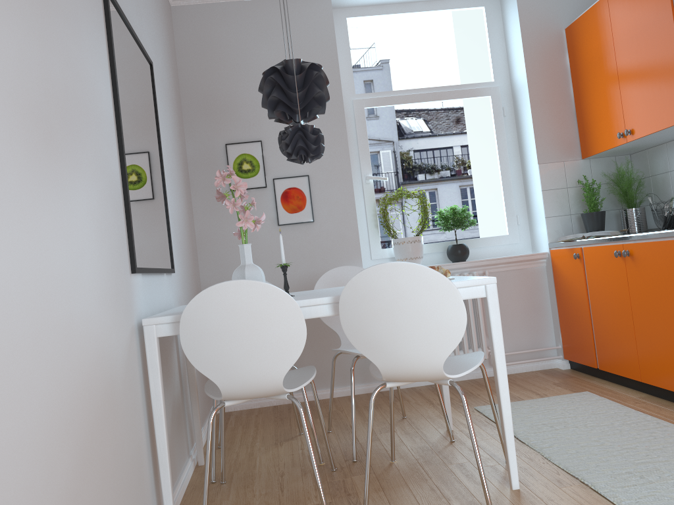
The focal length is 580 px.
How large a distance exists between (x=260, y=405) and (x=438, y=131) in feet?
7.55

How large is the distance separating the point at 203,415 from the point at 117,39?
210cm

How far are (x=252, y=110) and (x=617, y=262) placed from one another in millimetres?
2455

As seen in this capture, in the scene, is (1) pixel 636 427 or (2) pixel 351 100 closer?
(1) pixel 636 427

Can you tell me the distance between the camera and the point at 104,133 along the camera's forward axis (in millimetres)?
1907

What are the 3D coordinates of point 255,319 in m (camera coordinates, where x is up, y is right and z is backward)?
(-0.25, -0.21, -1.96)

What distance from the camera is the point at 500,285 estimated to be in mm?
4047

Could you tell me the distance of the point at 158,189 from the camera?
269 centimetres

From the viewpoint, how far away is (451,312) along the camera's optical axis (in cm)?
190

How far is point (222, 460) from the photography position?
2506mm

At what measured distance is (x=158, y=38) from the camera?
329 cm

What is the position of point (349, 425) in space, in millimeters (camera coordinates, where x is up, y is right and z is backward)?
(-983, 163, -3188)

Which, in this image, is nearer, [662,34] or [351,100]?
[662,34]

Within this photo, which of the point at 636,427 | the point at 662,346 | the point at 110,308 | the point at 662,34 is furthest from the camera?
the point at 662,34

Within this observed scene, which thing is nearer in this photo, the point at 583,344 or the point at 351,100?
the point at 583,344

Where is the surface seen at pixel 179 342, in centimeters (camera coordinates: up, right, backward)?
(-47, -69, -285)

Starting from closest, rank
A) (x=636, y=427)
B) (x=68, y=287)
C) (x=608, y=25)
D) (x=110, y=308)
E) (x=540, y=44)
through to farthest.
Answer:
(x=68, y=287), (x=110, y=308), (x=636, y=427), (x=608, y=25), (x=540, y=44)

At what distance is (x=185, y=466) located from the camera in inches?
103

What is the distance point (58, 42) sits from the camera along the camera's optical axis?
1551 mm

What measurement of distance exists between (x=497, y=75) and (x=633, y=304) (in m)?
2.00

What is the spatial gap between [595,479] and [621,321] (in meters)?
1.40

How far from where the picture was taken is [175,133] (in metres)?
3.51

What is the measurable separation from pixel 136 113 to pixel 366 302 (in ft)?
4.10
